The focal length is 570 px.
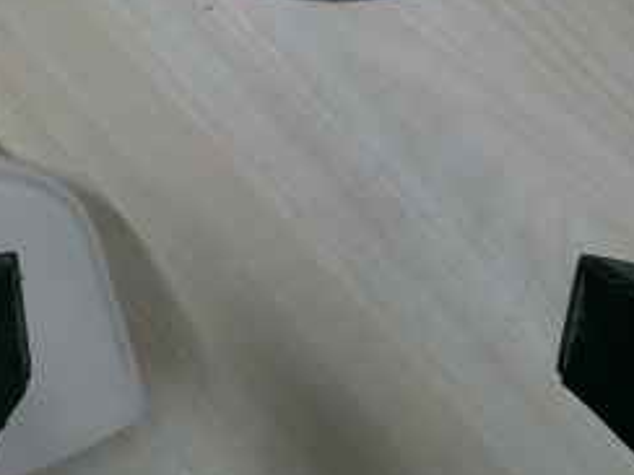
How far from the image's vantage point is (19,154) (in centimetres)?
17.7

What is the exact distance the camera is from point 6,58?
0.601ft

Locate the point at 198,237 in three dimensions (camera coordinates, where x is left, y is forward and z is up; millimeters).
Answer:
(38, 178, 0)

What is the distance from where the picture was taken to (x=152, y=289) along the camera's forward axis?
0.173 metres

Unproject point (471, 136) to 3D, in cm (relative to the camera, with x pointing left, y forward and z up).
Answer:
(-5.0, 19.3, 3.3)

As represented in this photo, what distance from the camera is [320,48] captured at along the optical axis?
0.194 meters

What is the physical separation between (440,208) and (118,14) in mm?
128

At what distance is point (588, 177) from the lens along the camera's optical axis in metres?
0.194

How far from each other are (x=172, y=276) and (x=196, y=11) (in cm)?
9.3

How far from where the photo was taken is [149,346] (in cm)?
17.0

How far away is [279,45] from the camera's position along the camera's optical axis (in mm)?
193

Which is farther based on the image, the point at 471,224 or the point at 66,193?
the point at 471,224

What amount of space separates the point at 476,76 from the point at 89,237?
138 mm

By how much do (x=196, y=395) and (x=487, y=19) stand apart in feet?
0.520

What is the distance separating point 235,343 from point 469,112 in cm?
10.8

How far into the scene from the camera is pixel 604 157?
7.73 inches

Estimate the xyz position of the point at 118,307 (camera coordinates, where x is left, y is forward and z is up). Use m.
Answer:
(0.062, 0.169, -0.022)

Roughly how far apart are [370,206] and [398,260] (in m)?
0.020

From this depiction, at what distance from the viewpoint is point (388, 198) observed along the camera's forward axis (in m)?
0.187
